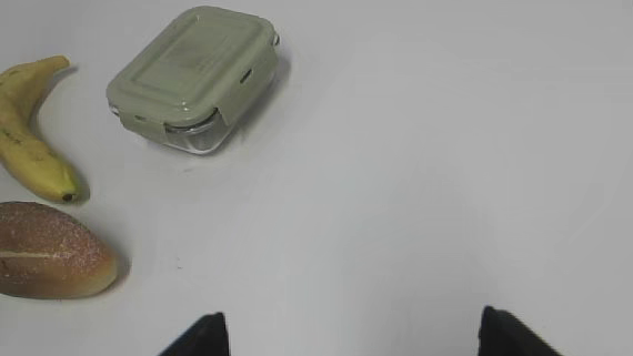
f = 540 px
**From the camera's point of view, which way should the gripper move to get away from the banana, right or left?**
right

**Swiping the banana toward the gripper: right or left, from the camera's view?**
right

